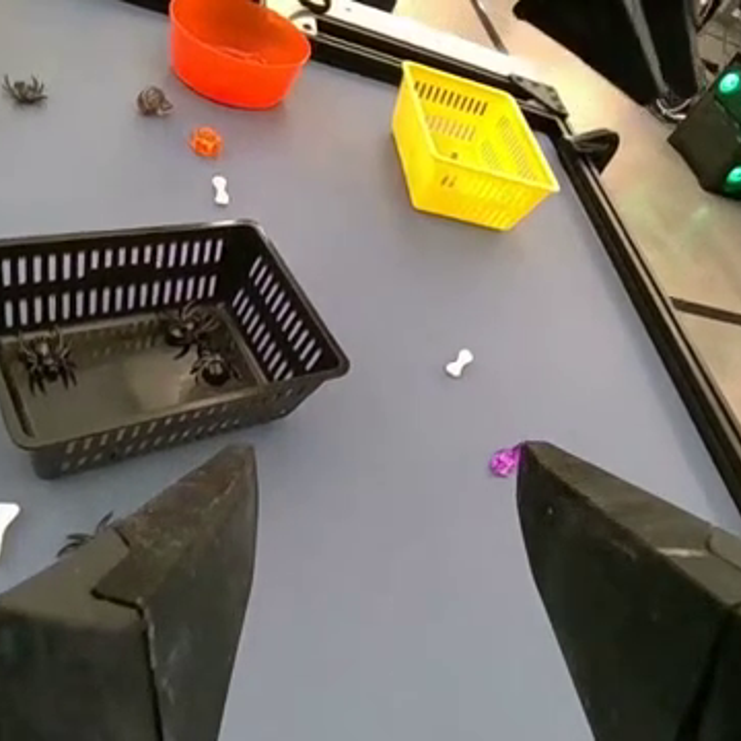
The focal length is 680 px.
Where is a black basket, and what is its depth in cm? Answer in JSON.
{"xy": [101, 285], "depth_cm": 34.2}
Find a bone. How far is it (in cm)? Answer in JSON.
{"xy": [5, 511], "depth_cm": 27.7}
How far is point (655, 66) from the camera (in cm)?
31.3
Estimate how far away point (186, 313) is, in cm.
38.0
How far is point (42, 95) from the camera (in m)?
0.465
